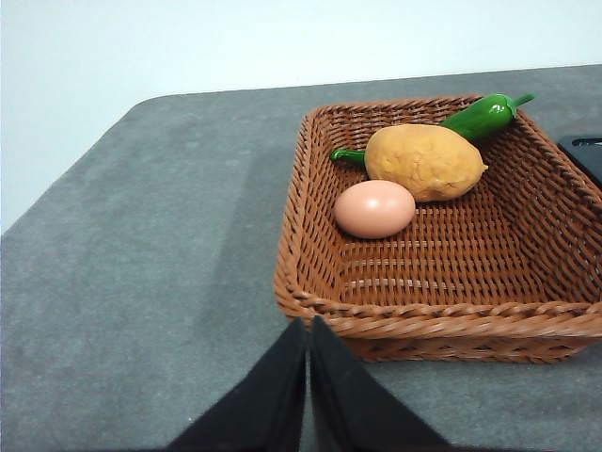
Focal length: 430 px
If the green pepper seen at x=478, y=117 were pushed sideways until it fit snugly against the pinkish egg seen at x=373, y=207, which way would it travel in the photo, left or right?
left

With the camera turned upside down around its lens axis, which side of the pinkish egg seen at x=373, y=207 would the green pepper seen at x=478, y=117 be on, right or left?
left

